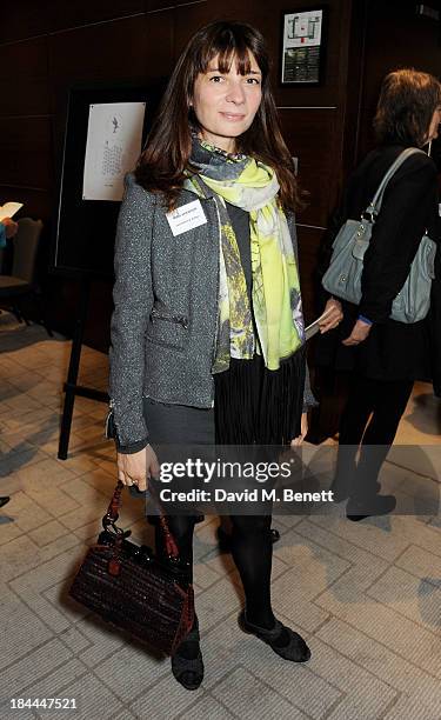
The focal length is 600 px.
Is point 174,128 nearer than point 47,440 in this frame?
Yes

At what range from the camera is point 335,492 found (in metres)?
2.60

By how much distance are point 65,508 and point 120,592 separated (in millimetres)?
1125

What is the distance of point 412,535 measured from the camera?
94.0 inches

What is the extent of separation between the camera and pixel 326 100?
2.67 metres

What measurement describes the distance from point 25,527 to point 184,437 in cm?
123

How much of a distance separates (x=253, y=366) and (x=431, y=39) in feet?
8.14

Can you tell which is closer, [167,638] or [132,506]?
[167,638]

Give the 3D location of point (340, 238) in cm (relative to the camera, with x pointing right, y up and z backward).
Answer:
(44, 44, -219)

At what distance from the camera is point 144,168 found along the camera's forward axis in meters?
1.34

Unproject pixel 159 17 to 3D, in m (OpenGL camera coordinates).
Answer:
(-0.35, 1.96, -3.44)

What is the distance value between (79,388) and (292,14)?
1.92 m

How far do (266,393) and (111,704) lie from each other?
37.8 inches

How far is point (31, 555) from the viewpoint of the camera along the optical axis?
2.24m

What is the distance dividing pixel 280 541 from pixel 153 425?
109cm

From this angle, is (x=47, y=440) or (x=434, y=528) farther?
(x=47, y=440)

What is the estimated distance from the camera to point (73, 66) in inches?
163

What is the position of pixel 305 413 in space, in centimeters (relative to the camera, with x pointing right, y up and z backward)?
(24, -15, -172)

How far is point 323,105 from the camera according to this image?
2684mm

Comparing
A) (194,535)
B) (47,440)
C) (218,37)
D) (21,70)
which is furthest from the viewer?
(21,70)

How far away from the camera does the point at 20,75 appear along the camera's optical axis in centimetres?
466

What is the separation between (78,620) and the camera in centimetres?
195

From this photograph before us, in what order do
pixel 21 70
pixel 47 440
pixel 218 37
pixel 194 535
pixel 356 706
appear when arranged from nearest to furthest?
pixel 218 37
pixel 356 706
pixel 194 535
pixel 47 440
pixel 21 70
